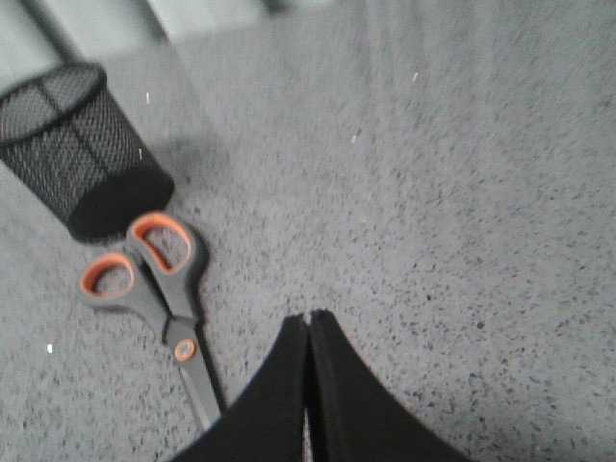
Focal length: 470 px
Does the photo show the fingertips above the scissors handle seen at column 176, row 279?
No.

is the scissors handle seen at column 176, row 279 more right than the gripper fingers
No.

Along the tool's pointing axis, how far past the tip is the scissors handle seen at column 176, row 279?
~5.9 in.

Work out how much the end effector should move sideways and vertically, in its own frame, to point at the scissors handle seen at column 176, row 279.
Left: 3.1 in, down: 2.3 in.

